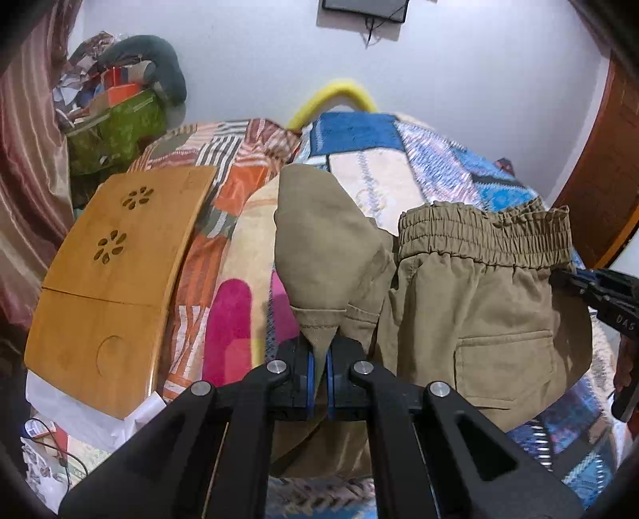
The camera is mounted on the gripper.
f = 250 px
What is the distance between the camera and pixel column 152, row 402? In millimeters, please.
~173 millimeters

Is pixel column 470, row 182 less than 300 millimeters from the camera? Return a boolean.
false

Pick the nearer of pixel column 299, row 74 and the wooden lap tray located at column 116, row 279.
the wooden lap tray located at column 116, row 279

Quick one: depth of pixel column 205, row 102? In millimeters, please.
~1037 millimeters

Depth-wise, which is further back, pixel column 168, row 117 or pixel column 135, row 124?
pixel column 168, row 117

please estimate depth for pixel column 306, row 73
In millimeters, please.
~986 millimeters

